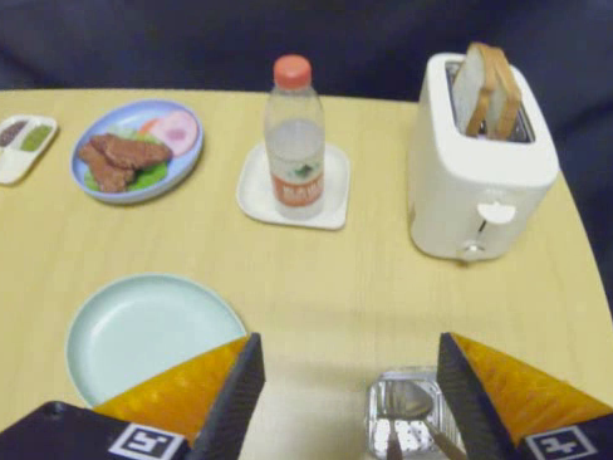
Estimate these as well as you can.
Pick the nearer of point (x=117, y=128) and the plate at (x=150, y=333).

the plate at (x=150, y=333)

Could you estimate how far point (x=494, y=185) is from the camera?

31.8 cm

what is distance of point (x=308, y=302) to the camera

43.6 cm

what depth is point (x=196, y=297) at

41.9 cm

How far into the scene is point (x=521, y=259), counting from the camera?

44.2 cm

